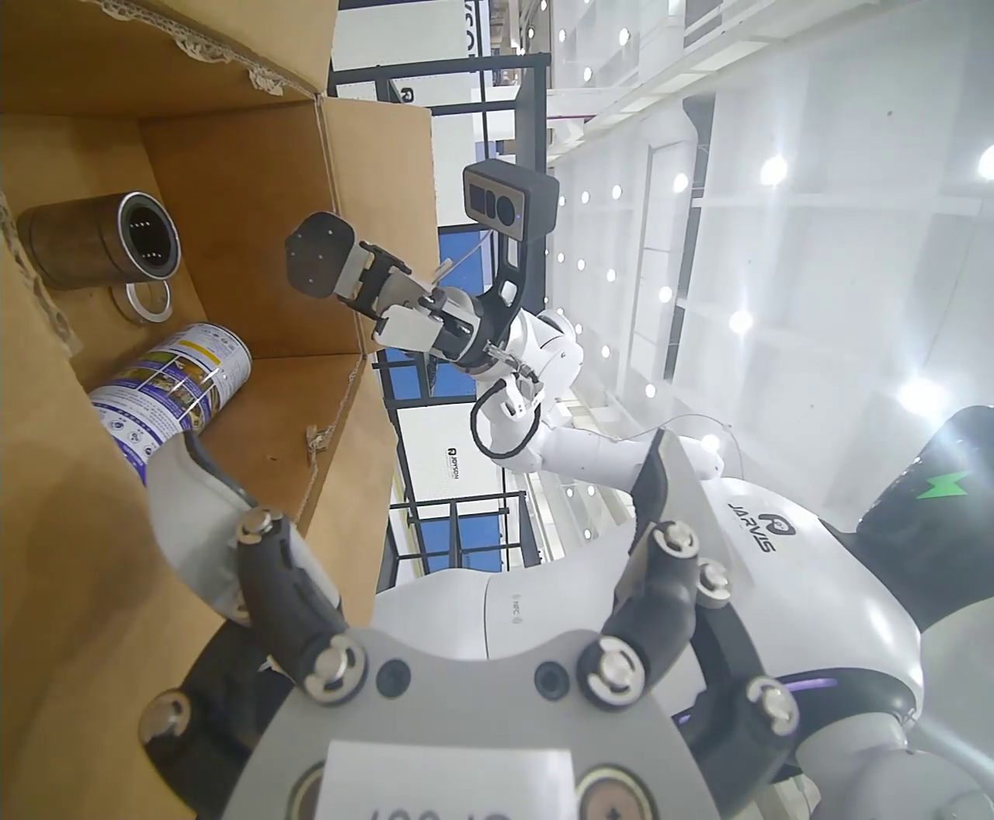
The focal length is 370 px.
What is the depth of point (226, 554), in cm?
7.4
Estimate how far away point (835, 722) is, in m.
0.285
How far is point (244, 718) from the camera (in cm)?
7.0
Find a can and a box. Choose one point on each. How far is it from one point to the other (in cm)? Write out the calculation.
Can: pixel (188, 376), depth: about 24.8 cm
Box: pixel (191, 103), depth: about 24.2 cm
Offset across the image: about 19.5 cm
Depth offset = 24.8 - 24.2 = 0.6 cm
Straight-line distance = sqrt(offset across the image^2 + depth offset^2) = sqrt(19.5^2 + 0.6^2) = 19.5 cm
